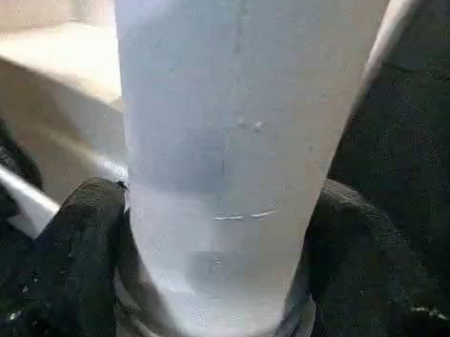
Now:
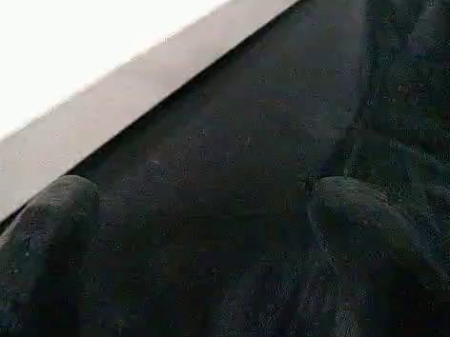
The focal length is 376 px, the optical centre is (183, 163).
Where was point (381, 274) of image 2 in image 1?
on the gripper
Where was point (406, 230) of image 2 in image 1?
on the gripper
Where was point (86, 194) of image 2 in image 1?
on the gripper
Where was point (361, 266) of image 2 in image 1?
on the gripper
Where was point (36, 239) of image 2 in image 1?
on the gripper
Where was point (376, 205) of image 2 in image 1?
on the gripper
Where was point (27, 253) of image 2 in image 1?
on the gripper
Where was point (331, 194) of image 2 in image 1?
on the gripper
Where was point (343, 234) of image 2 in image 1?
on the gripper
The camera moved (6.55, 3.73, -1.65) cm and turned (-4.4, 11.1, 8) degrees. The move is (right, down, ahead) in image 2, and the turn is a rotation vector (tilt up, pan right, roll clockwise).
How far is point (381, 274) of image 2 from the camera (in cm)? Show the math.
Match in image 1: it moves with the camera, so can't triangulate
Depth by eye ≈ 7.0 cm
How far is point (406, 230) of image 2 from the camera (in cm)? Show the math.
Match in image 1: it moves with the camera, so can't triangulate
Depth by eye ≈ 7.3 cm
